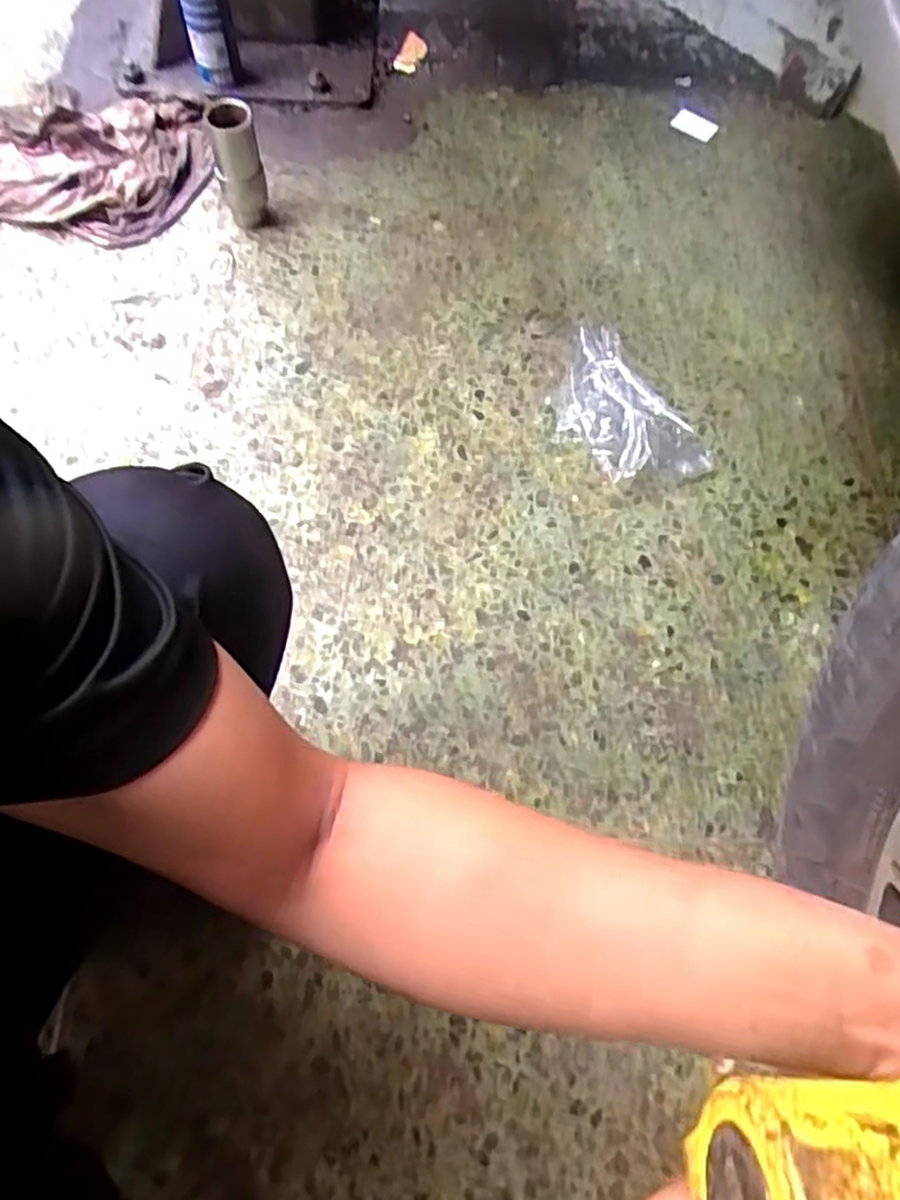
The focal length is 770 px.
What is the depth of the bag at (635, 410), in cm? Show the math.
Edge pixels: (581, 323), (703, 475)
True span ≈ 23.6 cm
Span in pixels = √((703 − 581)² + (475 − 323)²) = 195 px
Distance from the camera = focal length × true span ÷ span in pixels = 770 × 23.6 ÷ 195 = 93.2 cm
